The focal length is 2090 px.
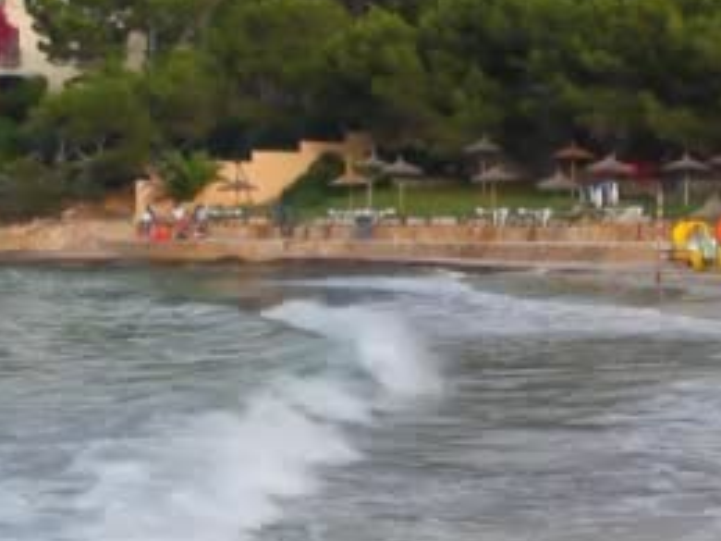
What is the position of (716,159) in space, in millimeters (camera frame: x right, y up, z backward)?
(8803, 2747, -51247)

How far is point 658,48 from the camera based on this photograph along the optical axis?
53.5 m

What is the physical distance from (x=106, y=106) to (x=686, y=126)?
58.4 feet

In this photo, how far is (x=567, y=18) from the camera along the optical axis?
55.1 m

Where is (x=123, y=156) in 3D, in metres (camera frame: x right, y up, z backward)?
(-6.99, 3.36, -62.40)

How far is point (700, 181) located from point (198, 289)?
18.7 meters

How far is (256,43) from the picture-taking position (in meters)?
62.8

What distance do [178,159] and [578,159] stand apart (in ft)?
40.3

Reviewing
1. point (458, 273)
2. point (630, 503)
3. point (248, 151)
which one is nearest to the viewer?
point (630, 503)

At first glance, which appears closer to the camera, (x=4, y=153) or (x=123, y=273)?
(x=123, y=273)

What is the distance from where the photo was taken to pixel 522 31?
5646cm

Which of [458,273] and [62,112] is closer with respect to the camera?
[458,273]

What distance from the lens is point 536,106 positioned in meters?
56.9

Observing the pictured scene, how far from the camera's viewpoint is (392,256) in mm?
52572

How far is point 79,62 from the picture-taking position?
68572 mm

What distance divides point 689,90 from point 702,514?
44.1 m

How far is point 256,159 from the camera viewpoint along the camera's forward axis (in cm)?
6231

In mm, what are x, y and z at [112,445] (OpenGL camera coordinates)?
(-1670, -1179, -14245)

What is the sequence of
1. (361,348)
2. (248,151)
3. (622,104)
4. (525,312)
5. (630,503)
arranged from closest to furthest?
(630,503)
(361,348)
(525,312)
(622,104)
(248,151)

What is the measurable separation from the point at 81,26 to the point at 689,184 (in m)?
21.3

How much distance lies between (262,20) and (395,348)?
40.4 metres

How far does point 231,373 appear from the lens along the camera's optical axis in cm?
2074

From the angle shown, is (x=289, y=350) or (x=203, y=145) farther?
(x=203, y=145)
